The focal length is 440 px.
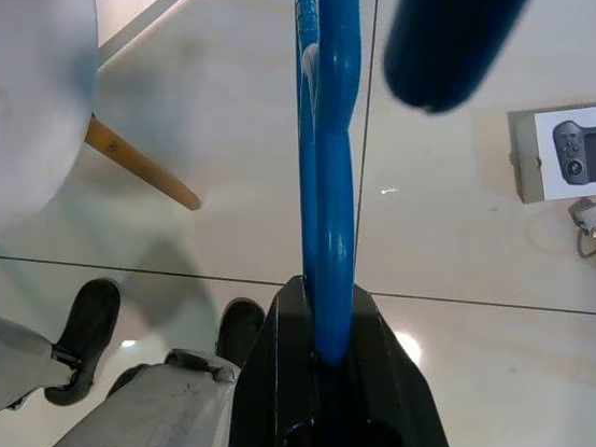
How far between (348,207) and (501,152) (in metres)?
0.659

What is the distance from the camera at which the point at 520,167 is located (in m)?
0.637

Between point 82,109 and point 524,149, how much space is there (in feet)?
1.880

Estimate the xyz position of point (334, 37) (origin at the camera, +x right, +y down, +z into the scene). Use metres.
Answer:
(0.005, -0.027, 0.063)

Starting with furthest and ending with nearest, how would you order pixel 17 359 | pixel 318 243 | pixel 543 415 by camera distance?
1. pixel 543 415
2. pixel 17 359
3. pixel 318 243

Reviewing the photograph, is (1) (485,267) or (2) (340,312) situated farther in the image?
(1) (485,267)

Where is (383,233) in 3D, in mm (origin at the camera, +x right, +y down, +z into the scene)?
(125, 14, 642)

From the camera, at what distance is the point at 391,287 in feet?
2.085

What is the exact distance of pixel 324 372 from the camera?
71 mm

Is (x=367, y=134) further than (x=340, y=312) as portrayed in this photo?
Yes

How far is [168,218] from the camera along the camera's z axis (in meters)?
0.649

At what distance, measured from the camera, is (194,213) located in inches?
25.59

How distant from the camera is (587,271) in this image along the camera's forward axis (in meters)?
0.645

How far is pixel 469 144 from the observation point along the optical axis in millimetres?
650

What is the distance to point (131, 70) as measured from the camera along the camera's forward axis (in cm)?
64.6

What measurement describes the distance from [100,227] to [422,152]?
48.9 centimetres

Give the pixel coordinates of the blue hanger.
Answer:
(323, 140)

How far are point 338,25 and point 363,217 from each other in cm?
58.7
